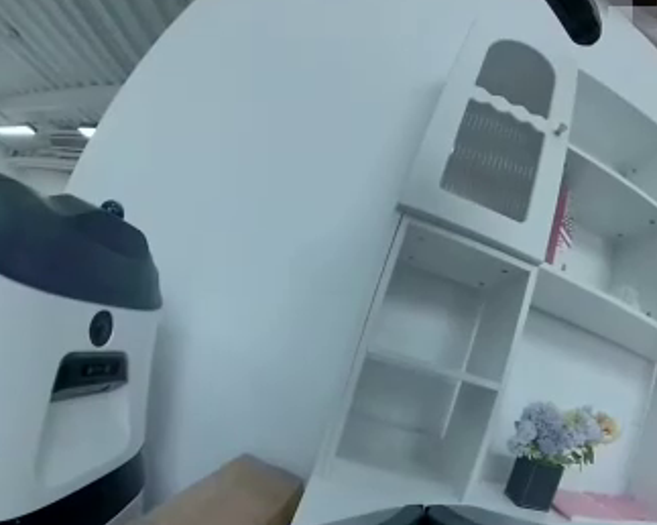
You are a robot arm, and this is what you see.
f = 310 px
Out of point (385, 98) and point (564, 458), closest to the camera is point (564, 458).
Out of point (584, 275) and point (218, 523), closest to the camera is point (218, 523).
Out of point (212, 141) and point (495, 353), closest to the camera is point (495, 353).
